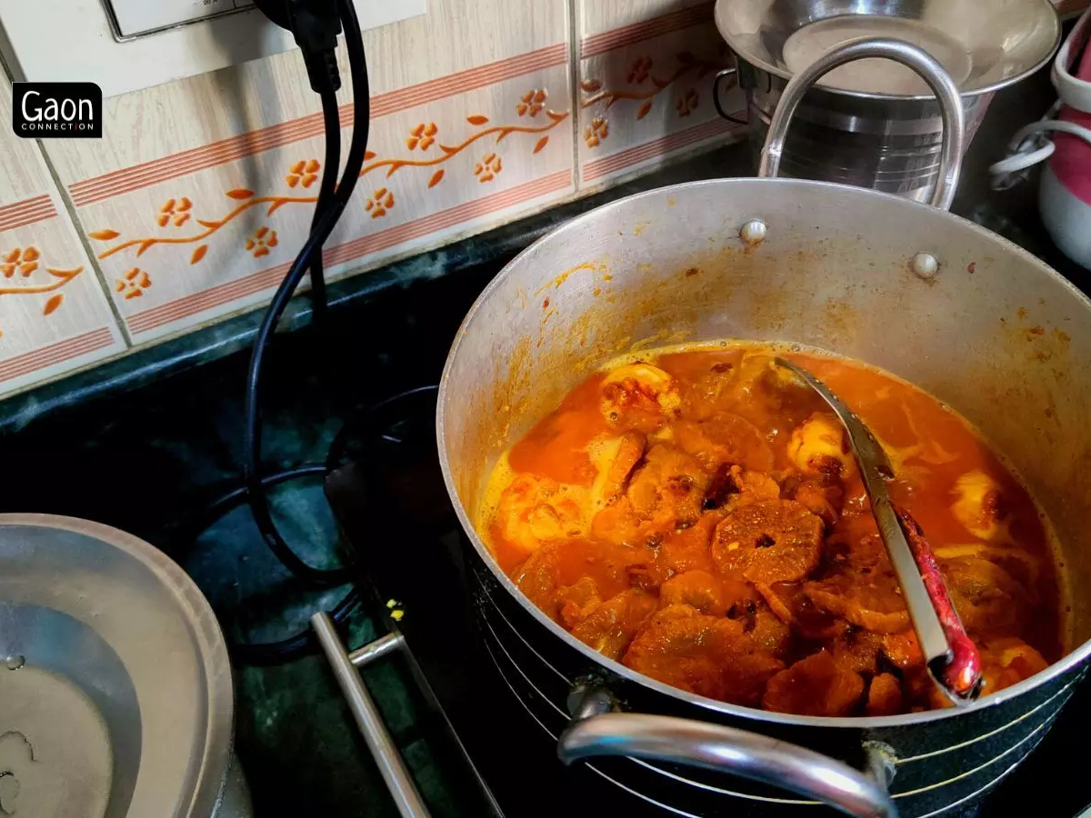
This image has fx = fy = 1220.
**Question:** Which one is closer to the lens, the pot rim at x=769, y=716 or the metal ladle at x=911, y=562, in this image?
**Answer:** pot rim

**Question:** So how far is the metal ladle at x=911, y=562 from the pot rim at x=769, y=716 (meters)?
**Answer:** 0.143

